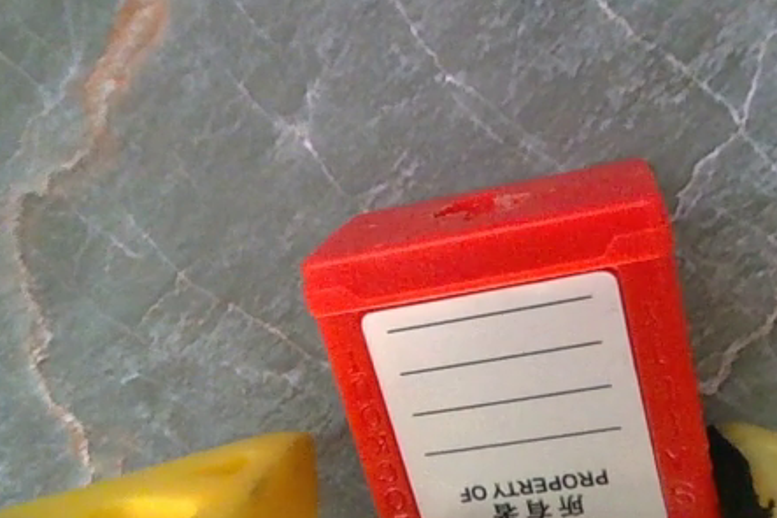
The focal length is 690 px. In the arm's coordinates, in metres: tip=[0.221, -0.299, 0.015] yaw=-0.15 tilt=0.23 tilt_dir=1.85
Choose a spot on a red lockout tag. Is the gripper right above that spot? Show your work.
Red lockout tag: at (506, 325)
Where the gripper would land: (500, 464)
Offset right in the picture ≈ 0.003 m
Offset up in the picture ≈ 0.028 m
Picture right, in the arm's axes = (cos(yaw), sin(yaw)) = (cos(-0.15), sin(-0.15)) = (0.989, -0.149)
Picture up, in the arm's axes = (-sin(yaw), cos(yaw)) = (0.149, 0.989)
Move = offset right · picture right + offset up · picture up = 0.003 · (0.989, -0.149) + 0.028 · (0.149, 0.989) = (0.007, 0.027) m
Target = tip + move = (0.221, -0.299) + (0.007, 0.027) = (0.228, -0.272) m
Distance to move = √(0.007² + 0.027²) = 0.028 m
Lined up (within 0.02 m)? 0.028 ≥ 0.02, so no
